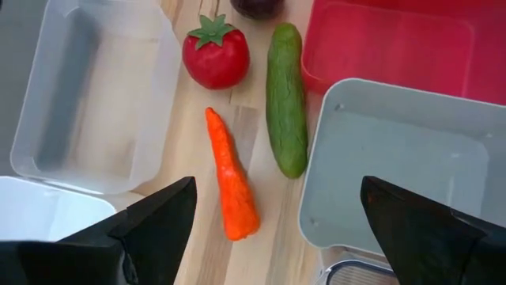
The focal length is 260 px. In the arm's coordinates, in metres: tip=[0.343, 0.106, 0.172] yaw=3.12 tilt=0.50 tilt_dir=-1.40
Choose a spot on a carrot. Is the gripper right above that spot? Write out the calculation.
Carrot: at (230, 178)
Where the gripper would land: (282, 185)
Error right in the image ≈ -0.052 m
Error up in the image ≈ 0.008 m
Image right, in the arm's axes = (cos(yaw), sin(yaw)) = (cos(3.12), sin(3.12)) = (-1.000, 0.022)
Image up, in the arm's axes = (-sin(yaw), cos(yaw)) = (-0.022, -1.000)
Move = error right · image right + error up · image up = -0.052 · (-1.000, 0.022) + 0.008 · (-0.022, -1.000) = (0.052, -0.009) m
Target = tip + move = (0.343, 0.106) + (0.052, -0.009) = (0.395, 0.097) m
Length of the move = √(0.052² + (-0.009)²) = 0.053 m
Lined up (within 0.02 m)? 0.053 ≥ 0.02, so no
